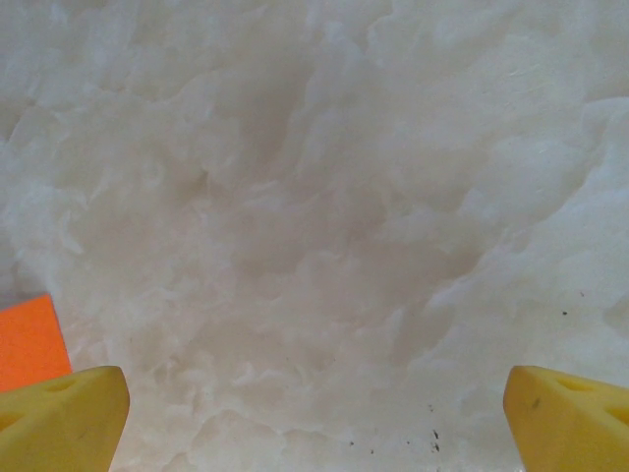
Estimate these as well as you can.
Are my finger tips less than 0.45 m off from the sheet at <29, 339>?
Yes.
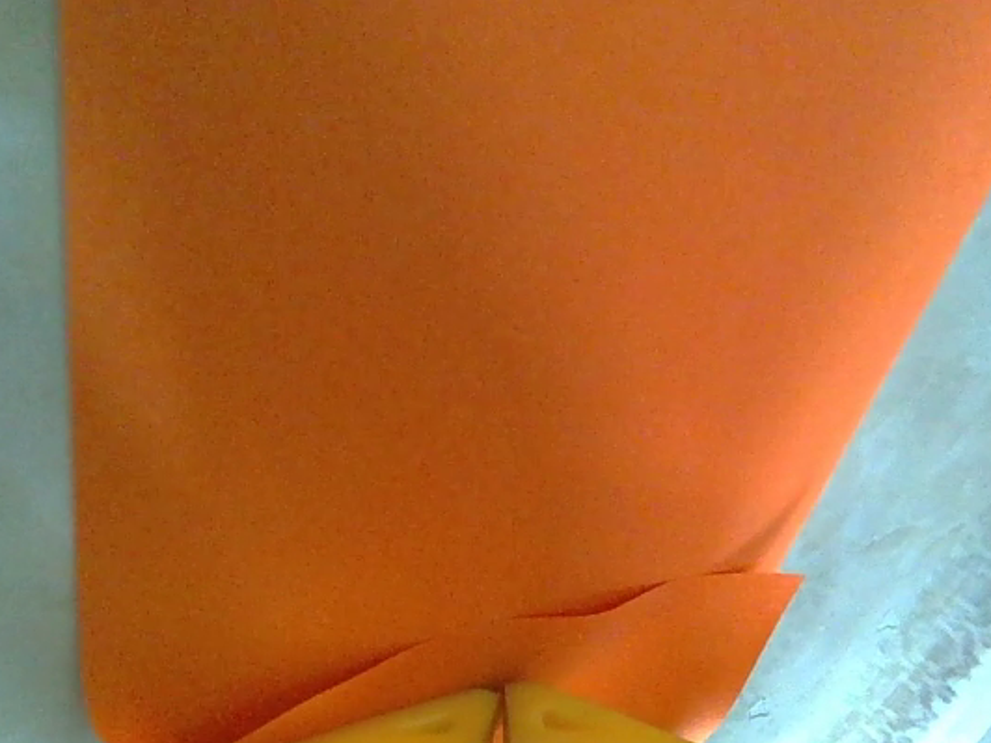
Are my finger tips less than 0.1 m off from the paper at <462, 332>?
Yes.
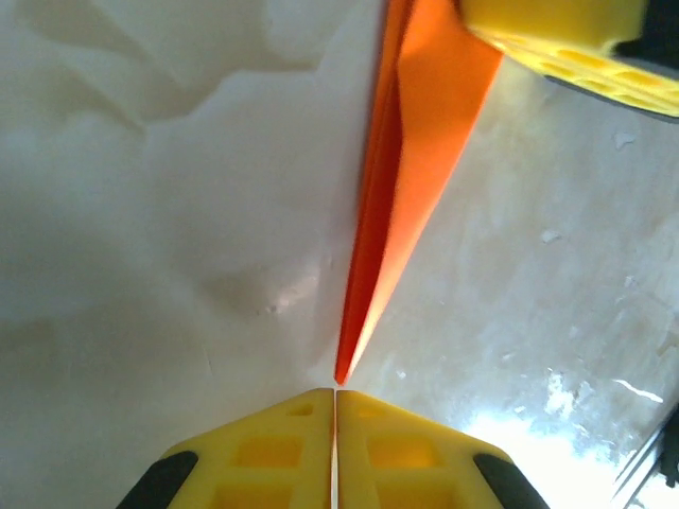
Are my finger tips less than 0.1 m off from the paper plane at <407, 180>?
Yes.
